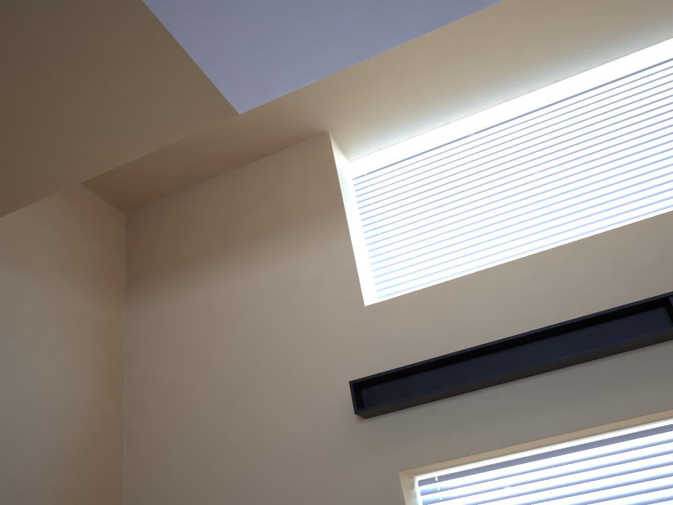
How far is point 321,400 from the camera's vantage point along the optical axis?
13.1 ft

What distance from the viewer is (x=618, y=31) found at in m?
4.42

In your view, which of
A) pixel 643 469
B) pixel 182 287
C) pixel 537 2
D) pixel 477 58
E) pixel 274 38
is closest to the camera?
pixel 274 38

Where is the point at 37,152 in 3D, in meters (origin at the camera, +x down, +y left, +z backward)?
(-0.59, 1.52, -2.97)

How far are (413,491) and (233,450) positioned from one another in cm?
127

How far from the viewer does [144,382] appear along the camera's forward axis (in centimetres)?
462

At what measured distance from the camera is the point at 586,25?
4.32 m

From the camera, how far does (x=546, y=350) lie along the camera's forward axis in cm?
355

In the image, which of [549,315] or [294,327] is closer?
[549,315]

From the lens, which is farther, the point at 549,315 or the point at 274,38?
the point at 549,315

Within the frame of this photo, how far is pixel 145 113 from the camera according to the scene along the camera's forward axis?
2849 mm

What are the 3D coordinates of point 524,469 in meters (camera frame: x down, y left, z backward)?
(1.28, -1.20, -3.70)

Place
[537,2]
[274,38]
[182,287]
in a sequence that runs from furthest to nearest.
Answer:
[182,287]
[537,2]
[274,38]

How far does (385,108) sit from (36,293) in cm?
299

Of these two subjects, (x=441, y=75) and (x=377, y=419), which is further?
(x=441, y=75)

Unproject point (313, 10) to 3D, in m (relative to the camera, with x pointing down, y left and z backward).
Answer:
(-1.10, 0.10, -2.49)

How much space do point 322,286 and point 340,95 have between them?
4.91 ft

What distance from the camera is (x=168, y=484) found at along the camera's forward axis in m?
4.20

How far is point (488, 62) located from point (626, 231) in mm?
1711

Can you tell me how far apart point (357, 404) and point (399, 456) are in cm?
41

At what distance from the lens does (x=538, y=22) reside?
13.8 feet

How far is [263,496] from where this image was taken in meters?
3.90

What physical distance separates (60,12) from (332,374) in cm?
269
